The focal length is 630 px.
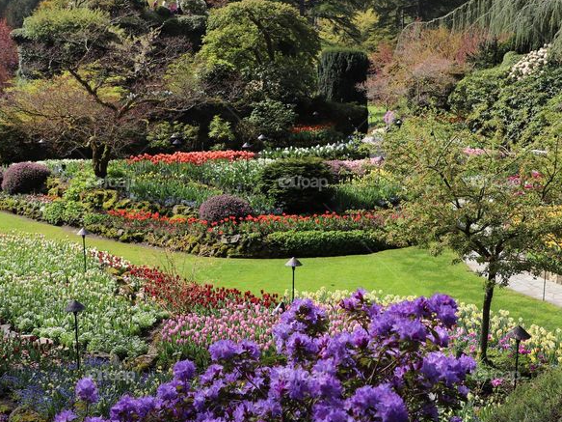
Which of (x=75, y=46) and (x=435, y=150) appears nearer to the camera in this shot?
(x=435, y=150)

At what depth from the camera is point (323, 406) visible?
265 cm

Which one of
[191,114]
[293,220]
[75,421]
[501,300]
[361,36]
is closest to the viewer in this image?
[75,421]

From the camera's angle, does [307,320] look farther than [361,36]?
No

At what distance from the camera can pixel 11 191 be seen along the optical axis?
15.8m

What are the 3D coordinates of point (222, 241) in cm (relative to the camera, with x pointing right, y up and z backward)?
(-108, -56, -1154)

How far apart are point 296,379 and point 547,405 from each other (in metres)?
1.92

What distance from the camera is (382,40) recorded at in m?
36.2

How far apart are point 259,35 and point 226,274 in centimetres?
1727

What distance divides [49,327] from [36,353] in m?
0.93

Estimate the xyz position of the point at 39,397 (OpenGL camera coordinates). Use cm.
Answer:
(-209, -160, -545)

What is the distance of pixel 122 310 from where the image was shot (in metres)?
7.74

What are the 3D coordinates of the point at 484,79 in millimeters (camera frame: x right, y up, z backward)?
(7838, 5053, -24112)

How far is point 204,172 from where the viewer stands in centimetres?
1606

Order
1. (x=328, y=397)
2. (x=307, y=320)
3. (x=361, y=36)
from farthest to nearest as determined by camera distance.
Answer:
(x=361, y=36) → (x=307, y=320) → (x=328, y=397)

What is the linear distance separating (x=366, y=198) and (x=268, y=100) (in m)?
10.3

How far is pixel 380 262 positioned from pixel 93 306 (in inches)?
201

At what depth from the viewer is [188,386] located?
10.8 feet

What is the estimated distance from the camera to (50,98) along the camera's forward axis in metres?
17.1

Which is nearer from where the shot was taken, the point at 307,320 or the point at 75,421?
the point at 307,320

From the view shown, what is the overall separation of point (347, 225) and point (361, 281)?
2.52 meters

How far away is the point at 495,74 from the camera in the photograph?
2383 centimetres

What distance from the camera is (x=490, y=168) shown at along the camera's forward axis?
6.51 m
